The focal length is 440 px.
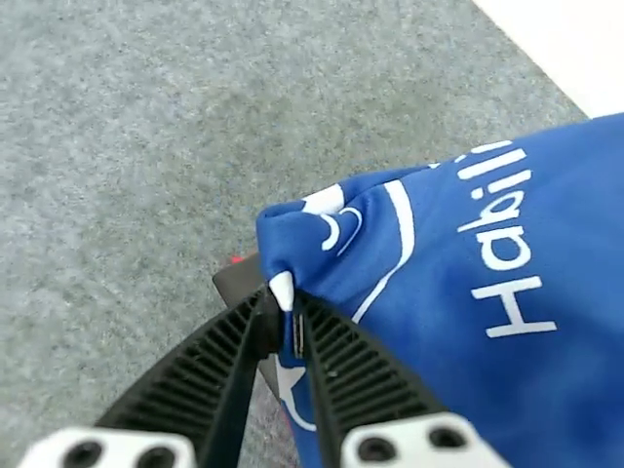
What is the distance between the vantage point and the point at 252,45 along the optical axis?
1.172ft

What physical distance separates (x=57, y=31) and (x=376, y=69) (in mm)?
248

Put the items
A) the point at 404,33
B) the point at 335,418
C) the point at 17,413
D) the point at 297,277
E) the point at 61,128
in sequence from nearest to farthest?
the point at 335,418
the point at 297,277
the point at 17,413
the point at 61,128
the point at 404,33

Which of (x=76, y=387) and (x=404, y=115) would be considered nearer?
(x=76, y=387)

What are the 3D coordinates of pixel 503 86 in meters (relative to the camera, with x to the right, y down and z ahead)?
(0.184, -0.127, 0.402)

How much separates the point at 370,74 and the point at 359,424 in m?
0.34

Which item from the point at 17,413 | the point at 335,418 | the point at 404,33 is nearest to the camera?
the point at 335,418

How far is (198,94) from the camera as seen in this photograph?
33.1 centimetres

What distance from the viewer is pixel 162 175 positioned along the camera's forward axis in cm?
30.2

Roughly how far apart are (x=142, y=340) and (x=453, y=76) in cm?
32.9

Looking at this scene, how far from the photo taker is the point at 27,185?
28.1 cm

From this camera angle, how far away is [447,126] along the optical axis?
371 mm

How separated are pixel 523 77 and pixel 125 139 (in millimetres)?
351

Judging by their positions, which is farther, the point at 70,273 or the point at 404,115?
the point at 404,115

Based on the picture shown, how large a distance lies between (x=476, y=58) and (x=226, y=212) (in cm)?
27.4

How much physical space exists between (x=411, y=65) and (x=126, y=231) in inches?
10.70

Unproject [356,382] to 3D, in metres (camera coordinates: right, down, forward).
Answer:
(0.012, 0.031, 0.091)

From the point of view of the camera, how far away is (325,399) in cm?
8.7

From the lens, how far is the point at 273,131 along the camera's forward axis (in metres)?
0.34

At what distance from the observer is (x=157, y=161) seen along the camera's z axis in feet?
1.00

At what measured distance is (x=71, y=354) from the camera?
0.827ft

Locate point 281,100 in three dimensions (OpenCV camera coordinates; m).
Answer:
(-0.014, -0.099, 0.346)

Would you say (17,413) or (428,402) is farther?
(17,413)
